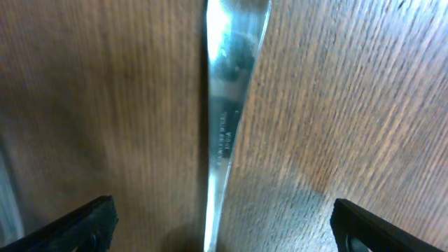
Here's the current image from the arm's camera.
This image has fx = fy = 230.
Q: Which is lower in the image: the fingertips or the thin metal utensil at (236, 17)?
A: The fingertips.
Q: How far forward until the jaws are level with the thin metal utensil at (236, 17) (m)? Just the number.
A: 0.011
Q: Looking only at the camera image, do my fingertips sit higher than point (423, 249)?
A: Yep.
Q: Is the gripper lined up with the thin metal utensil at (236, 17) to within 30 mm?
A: Nope.
